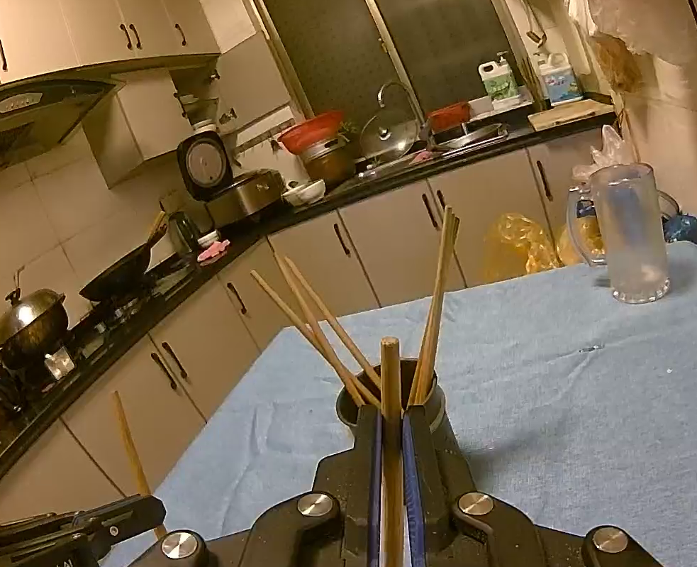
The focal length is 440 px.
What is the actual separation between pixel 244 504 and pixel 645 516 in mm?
372

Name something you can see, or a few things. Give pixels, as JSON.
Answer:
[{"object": "clear glass mug", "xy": [627, 240]}, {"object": "cup", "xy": [435, 418]}]

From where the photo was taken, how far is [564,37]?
53.62 inches

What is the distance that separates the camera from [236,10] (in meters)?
1.898

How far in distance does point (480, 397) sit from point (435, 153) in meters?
1.292

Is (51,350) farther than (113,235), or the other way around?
(113,235)

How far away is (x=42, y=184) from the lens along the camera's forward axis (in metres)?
1.407

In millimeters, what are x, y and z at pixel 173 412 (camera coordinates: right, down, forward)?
(-528, 376, 1187)

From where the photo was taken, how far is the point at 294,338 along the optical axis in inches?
29.20

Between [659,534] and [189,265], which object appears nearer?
[659,534]

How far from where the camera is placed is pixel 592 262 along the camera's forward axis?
19.02 inches

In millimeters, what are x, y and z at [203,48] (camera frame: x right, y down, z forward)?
(-752, -1191, 1900)

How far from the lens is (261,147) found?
7.204 ft

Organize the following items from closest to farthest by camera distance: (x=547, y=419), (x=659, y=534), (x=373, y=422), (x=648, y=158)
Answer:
(x=373, y=422) → (x=659, y=534) → (x=547, y=419) → (x=648, y=158)

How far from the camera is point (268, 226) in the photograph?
176.2 centimetres

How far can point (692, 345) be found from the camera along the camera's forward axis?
323 mm

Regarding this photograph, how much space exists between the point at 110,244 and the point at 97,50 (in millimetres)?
819

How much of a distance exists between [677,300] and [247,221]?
1.596 metres
